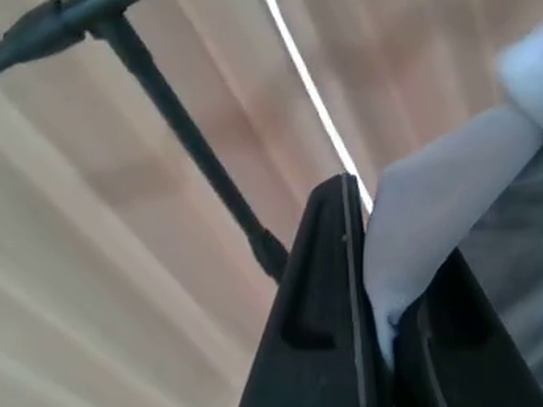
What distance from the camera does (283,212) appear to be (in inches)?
30.78

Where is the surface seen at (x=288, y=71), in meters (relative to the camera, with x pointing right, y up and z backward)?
(0.022, 0.163, -0.638)

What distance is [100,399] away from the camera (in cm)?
108.5

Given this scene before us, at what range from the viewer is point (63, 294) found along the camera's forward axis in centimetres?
88.2

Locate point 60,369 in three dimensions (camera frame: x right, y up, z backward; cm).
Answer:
(-39.8, -31.8, -101.1)

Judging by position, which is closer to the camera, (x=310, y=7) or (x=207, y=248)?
(x=310, y=7)

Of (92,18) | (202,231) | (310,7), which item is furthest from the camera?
(202,231)

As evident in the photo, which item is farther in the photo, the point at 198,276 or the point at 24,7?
the point at 198,276

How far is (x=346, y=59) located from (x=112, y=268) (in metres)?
0.496

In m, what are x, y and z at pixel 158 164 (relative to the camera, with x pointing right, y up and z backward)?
(-0.152, 0.053, -0.722)

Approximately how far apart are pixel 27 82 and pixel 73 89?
0.052 metres

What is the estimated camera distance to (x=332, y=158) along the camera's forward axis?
72.2 centimetres

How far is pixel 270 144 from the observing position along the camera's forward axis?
703 millimetres

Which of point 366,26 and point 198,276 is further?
point 198,276

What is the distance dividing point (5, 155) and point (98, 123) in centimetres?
13.7

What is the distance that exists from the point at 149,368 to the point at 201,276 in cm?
28.5

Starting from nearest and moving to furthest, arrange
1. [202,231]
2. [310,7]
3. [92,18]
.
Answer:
1. [92,18]
2. [310,7]
3. [202,231]

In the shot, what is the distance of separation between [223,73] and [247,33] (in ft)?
0.194

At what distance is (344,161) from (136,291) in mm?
417

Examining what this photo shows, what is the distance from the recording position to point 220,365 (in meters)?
1.021

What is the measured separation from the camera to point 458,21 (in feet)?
1.972

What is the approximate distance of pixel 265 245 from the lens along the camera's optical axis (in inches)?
20.30

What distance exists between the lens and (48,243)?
80.9 cm
